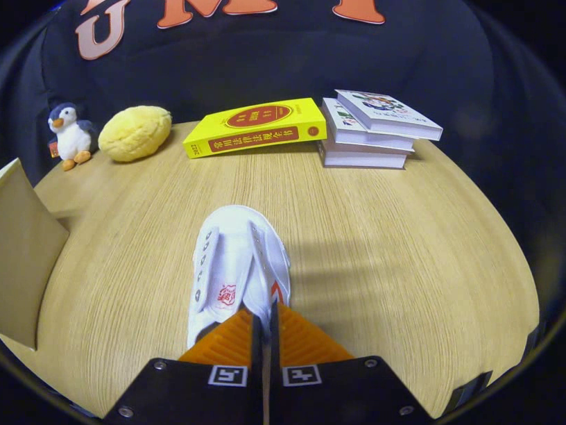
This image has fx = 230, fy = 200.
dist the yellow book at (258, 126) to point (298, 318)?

36.0 cm.

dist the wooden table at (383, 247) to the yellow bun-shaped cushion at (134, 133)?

48.4 cm.

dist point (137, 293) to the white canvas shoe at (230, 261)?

14.4 cm.

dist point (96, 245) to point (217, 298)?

24.7 cm.

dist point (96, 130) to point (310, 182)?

65.2 cm.

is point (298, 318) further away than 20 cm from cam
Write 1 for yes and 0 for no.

0

